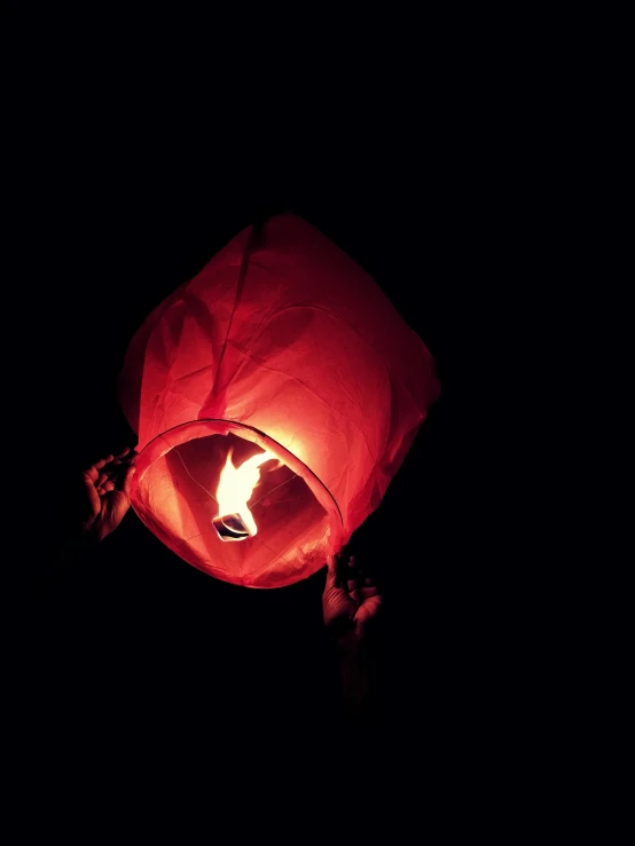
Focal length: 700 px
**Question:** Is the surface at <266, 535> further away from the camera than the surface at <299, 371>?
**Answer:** yep

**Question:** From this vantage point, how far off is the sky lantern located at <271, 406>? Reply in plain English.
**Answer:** I'd say 118.4 cm.

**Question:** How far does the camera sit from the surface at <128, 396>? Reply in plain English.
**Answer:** Close to 153.8 cm.

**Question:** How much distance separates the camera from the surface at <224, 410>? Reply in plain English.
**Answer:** Close to 116.0 cm.

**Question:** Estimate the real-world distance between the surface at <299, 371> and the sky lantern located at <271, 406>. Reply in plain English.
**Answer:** Best guess: 7.9 cm.

